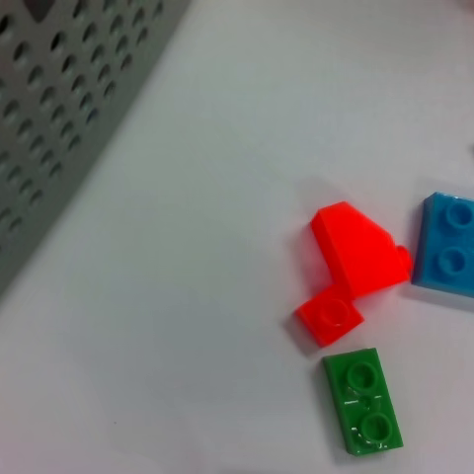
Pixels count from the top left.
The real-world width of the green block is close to 17 millimeters.
